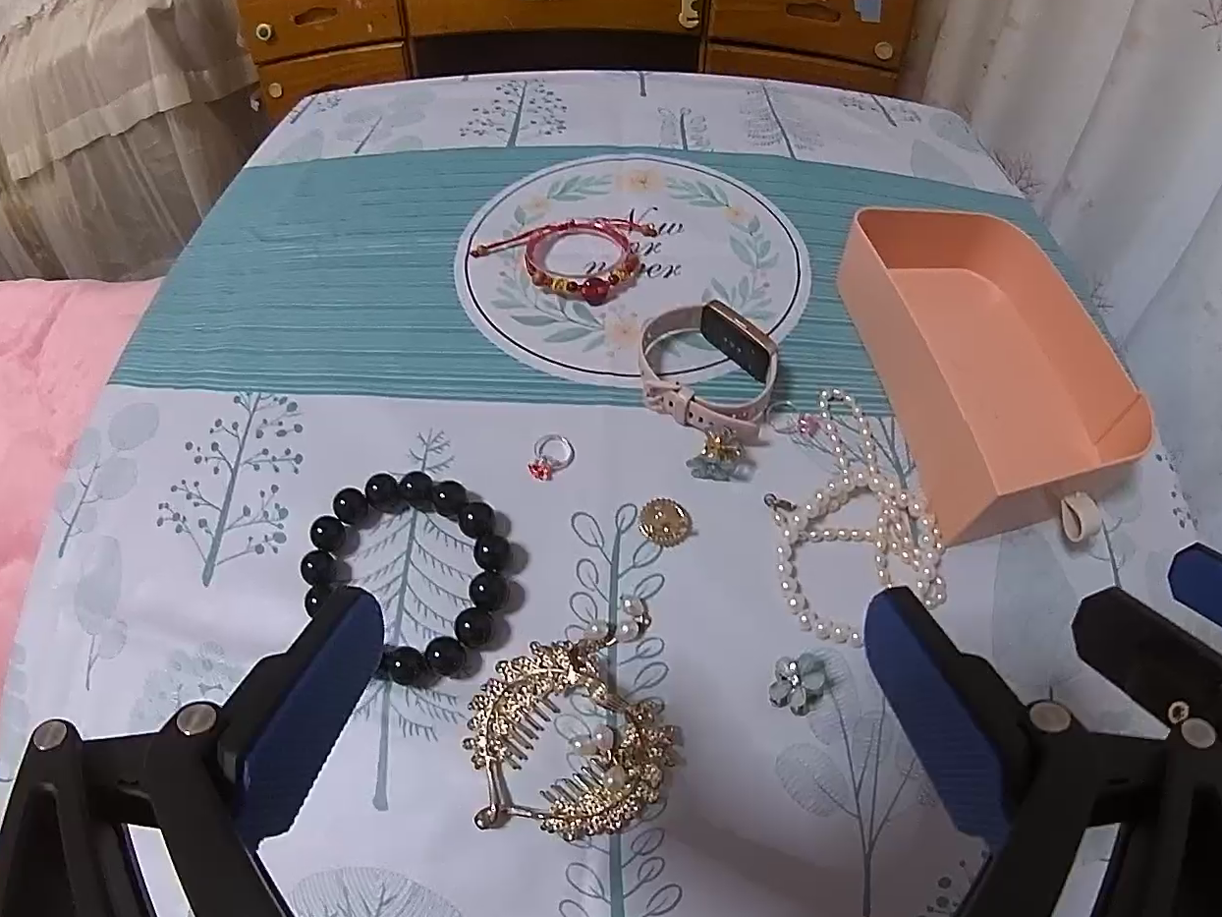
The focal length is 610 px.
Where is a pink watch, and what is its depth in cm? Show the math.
Position in the image: (715, 317)
Opposite edges: (640, 345), (773, 384)
Size in the image = √((773 - 640)² + (384 - 345)²) = 139 px
Physical size ≈ 6.9 cm
Distance = focal length · physical size / size in the image = 610 · 6.9 / 139 = 30.3 cm
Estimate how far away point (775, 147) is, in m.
0.420
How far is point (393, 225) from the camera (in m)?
0.358
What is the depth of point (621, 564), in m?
0.235
